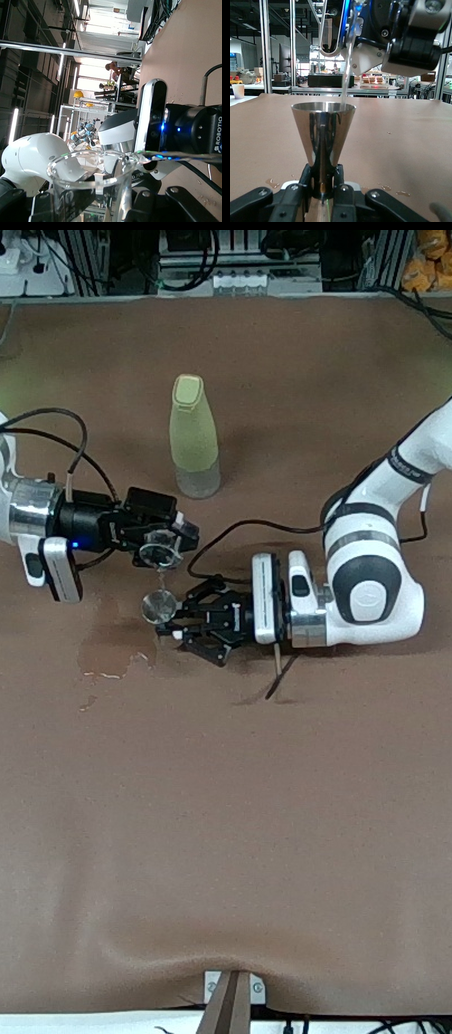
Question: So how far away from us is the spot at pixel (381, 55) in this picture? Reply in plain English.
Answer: In camera coordinates, the spot at pixel (381, 55) has a depth of 239 mm.

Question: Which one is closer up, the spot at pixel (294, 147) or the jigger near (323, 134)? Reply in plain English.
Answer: In the comparison between the spot at pixel (294, 147) and the jigger near (323, 134), the closer to the camera is the jigger near (323, 134).

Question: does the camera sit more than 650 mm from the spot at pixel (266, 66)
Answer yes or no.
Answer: Yes.

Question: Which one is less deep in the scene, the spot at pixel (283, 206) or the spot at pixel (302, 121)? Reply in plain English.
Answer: Of the spot at pixel (302, 121) and the spot at pixel (283, 206), the one nearer the lens is the spot at pixel (283, 206).

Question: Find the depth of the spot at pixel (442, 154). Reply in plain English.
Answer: The camera depth at the spot at pixel (442, 154) is 413 mm.

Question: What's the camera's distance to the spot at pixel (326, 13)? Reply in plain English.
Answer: The spot at pixel (326, 13) has a depth from the camera of 215 mm.

